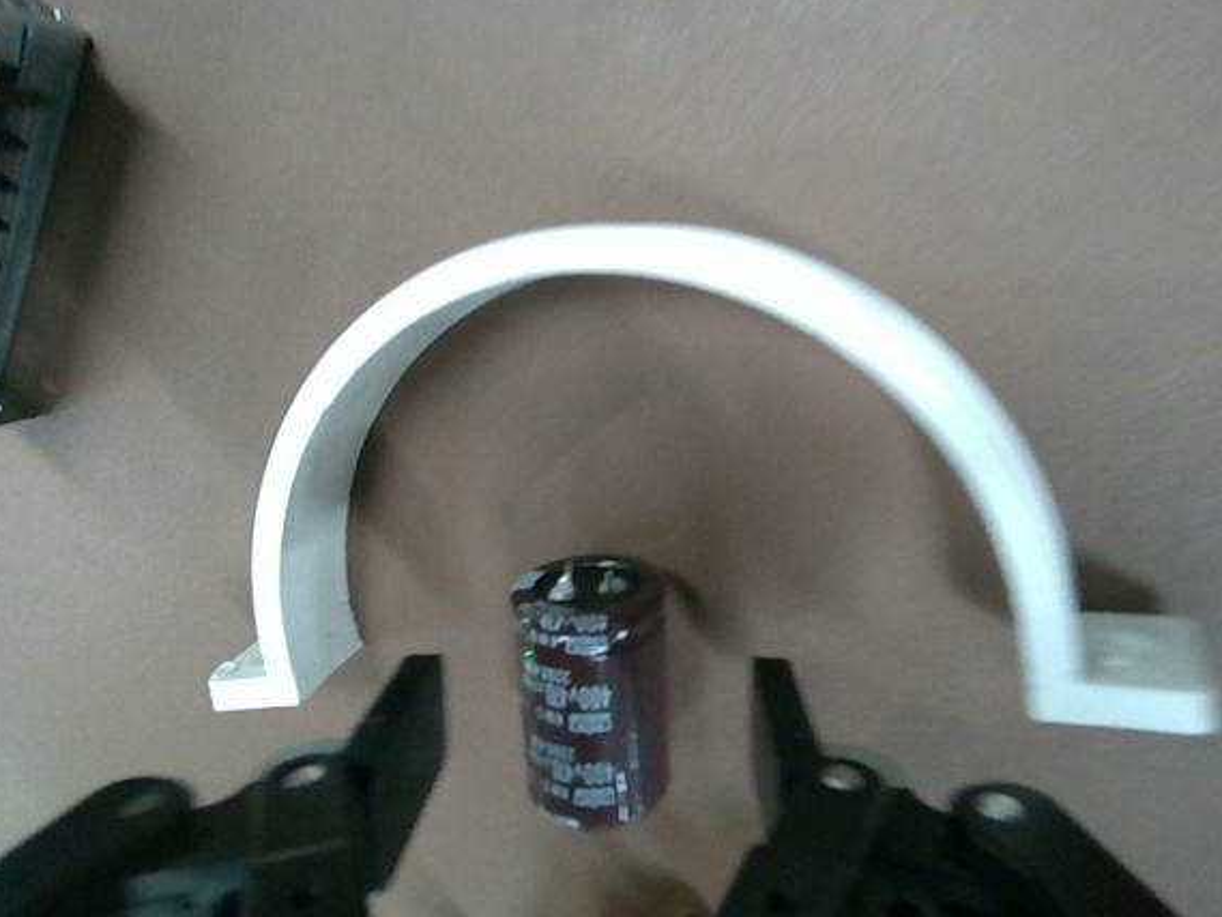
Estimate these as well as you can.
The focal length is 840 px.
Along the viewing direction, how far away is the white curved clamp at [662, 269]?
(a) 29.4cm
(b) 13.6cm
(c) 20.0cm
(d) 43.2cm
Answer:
(b) 13.6cm
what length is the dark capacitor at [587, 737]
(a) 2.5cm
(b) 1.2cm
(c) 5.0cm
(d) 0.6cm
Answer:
(c) 5.0cm
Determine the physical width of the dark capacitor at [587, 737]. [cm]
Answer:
2.7cm
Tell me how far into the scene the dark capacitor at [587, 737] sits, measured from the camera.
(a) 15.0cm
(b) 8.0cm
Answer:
(a) 15.0cm
